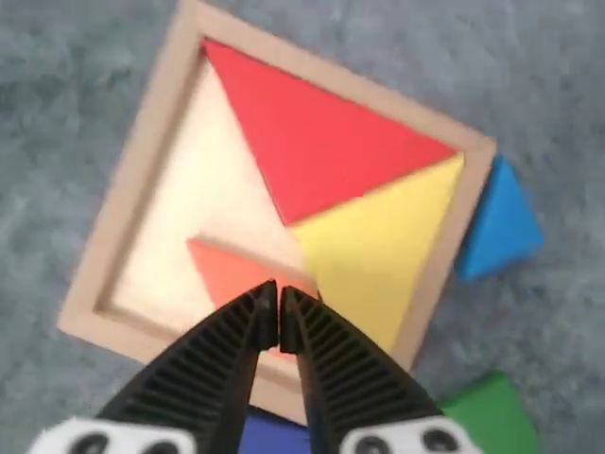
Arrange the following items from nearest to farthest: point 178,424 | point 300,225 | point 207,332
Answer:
point 178,424, point 207,332, point 300,225

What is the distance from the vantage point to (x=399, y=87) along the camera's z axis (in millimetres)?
162

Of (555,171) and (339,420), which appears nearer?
(339,420)

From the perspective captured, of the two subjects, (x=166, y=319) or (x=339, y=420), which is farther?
(x=166, y=319)

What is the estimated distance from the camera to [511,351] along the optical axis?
0.547ft

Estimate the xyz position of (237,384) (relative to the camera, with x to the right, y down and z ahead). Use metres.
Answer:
(-0.013, 0.035, 0.093)

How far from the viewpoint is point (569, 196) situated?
0.547 feet

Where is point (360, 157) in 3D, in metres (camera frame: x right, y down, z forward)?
(0.022, -0.023, 0.152)

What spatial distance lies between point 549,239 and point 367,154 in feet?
0.263

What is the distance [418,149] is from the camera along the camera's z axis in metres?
0.154

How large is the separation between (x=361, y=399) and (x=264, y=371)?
3.05 inches

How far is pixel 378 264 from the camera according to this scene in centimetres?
15.3

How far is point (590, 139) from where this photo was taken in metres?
0.167

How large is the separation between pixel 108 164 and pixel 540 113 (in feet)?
0.537

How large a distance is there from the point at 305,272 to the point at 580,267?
10.7 cm

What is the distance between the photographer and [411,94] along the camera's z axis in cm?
16.2

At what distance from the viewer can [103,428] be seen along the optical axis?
2.83 inches

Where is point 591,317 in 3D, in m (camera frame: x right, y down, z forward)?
(0.115, 0.037, 0.168)

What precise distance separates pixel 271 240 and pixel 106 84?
83 millimetres

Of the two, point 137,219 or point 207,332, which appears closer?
point 207,332

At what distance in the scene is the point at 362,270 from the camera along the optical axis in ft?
0.503

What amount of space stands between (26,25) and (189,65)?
63mm

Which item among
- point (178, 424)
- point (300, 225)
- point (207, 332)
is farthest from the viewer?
point (300, 225)
